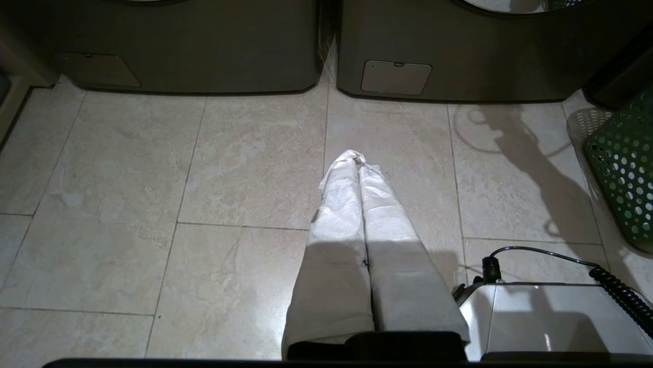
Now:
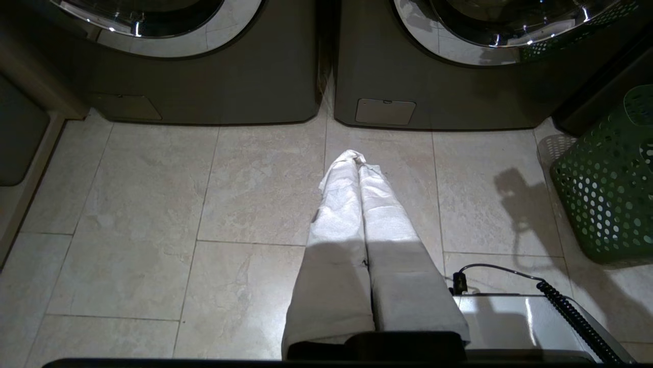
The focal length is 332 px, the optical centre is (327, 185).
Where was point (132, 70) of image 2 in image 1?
[100, 19]
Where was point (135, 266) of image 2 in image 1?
[105, 251]
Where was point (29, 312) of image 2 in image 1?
out of view
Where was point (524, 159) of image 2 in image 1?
[552, 134]
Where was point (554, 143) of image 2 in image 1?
[586, 118]
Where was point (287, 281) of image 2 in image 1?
[281, 270]
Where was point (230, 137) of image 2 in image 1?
[219, 108]
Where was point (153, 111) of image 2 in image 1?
[130, 75]
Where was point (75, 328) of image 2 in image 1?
[30, 323]
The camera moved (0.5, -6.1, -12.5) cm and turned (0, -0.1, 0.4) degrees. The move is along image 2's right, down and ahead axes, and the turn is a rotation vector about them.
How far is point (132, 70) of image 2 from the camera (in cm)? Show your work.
In image 1: (100, 19)
Lens distortion: small
Corrected for the turn = (100, 19) rotated by (0, 0.1, -0.4) degrees = (100, 21)
Shift in y = 21 - 70 = -49 px
Pixels from centre = 21 - 185 = -164 px
Depth = (focal length · move down - pixels from centre · move ahead) / shift = (332 · (-6.1) - (-164) · (-12.5)) / (-49) = (-2025.2 - 2050) / (-49) = -4075.2 / (-49) = 83.2 cm
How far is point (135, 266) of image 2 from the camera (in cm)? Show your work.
In image 1: (105, 251)
Lens distortion: small
Corrected for the turn = (105, 251) rotated by (0, 0.1, -0.4) degrees = (106, 252)
Shift in x = 106 - 135 = -29 px
Pixels from centre = 106 - 327 = -221 px
Depth = (focal length · move right - pixels from centre · move ahead) / shift = (332 · 0.5 - (-221) · (-12.5)) / (-29) = (166 - 2762.5) / (-29) = -2596.5 / (-29) = 89.5 cm
